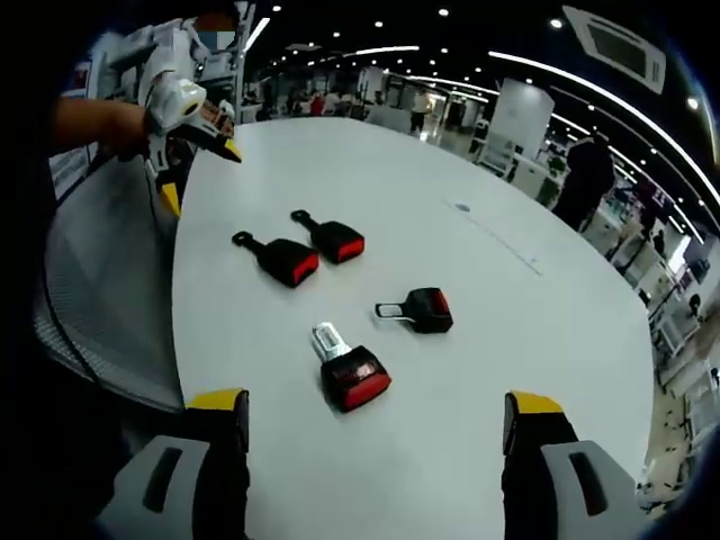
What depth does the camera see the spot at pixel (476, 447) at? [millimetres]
172 millimetres.
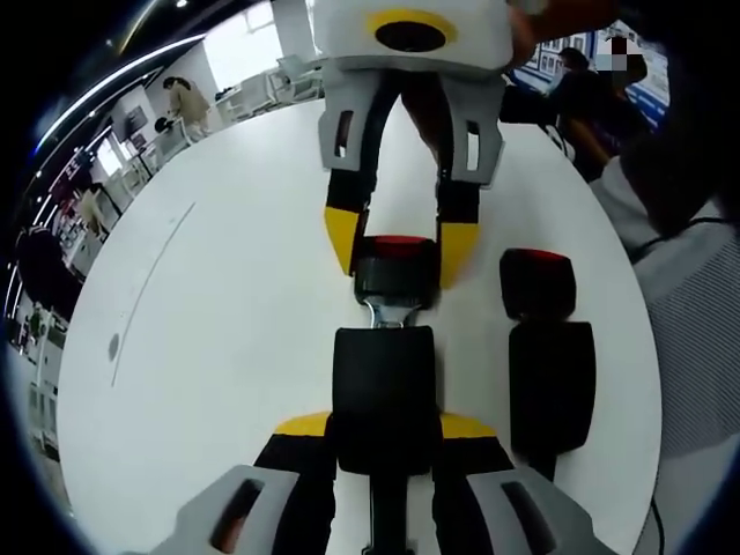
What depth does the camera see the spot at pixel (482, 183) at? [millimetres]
113 millimetres.
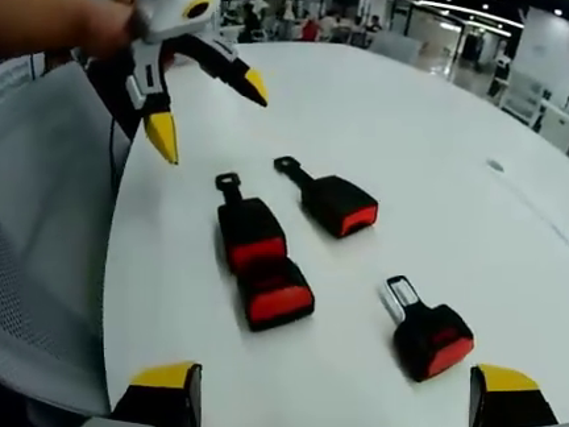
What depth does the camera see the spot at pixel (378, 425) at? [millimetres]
137 millimetres.
